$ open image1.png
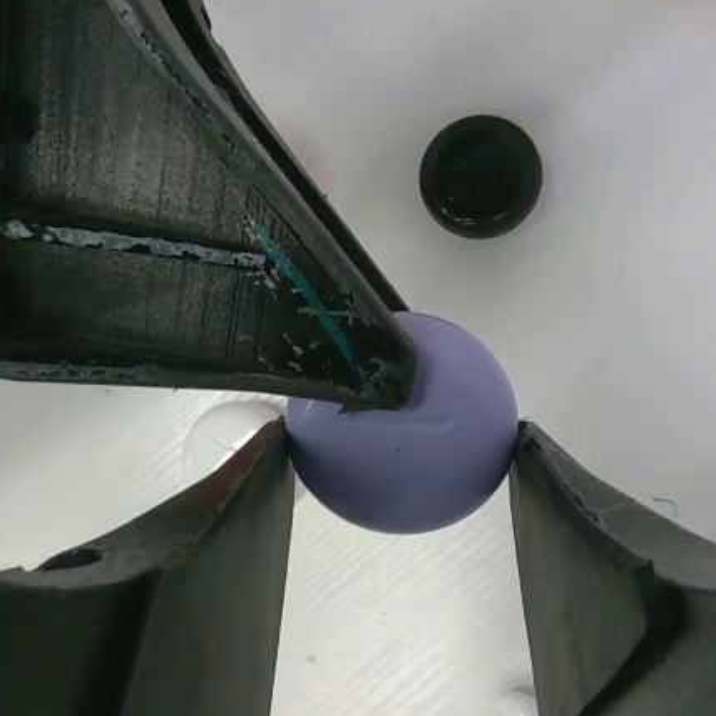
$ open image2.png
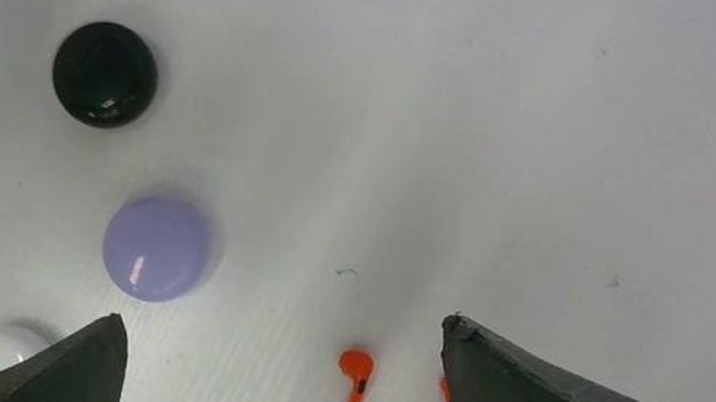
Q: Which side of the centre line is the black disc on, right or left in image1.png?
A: Right.
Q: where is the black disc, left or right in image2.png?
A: Left.
